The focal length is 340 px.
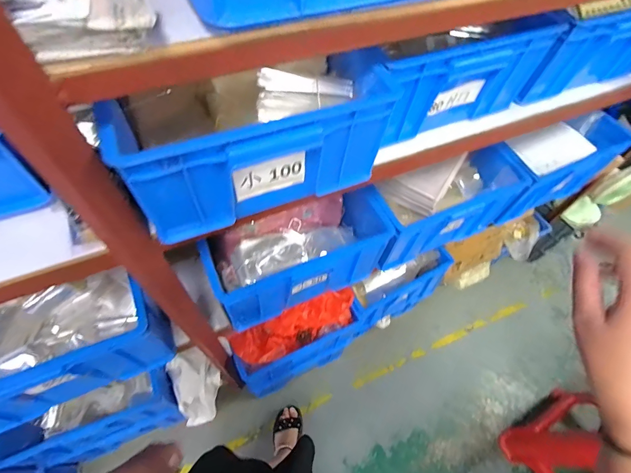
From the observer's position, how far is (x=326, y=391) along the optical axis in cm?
137.4

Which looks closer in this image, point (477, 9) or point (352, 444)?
point (477, 9)

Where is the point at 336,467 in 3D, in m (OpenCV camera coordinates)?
(0.076, 0.844, 1.246)

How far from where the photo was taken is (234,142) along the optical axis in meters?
0.368

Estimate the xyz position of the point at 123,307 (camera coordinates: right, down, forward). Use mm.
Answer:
(-430, 159, 762)

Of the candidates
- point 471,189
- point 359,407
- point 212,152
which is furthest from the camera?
point 359,407

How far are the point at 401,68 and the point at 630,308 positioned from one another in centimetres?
36.6

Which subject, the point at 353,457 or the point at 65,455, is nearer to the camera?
the point at 65,455

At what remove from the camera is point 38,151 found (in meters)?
0.299

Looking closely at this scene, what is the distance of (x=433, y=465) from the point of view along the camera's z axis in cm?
126.0

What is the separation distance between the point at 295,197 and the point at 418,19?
0.271 m

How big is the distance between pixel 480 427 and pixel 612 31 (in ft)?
4.432

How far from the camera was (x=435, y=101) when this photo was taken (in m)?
0.558

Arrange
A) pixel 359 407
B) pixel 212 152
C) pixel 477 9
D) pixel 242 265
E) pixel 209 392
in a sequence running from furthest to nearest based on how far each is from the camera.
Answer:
pixel 359 407, pixel 209 392, pixel 242 265, pixel 477 9, pixel 212 152

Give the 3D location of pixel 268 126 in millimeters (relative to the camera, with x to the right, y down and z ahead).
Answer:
(-52, -121, 376)

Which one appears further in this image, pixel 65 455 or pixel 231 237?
pixel 65 455

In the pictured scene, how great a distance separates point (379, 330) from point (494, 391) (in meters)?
0.520

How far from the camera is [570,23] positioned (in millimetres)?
540

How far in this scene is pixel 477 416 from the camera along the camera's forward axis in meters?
1.364

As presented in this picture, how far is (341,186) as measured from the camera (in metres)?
0.528

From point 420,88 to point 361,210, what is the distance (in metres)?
0.402

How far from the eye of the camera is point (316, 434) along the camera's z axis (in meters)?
1.304

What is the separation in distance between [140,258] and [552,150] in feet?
3.571
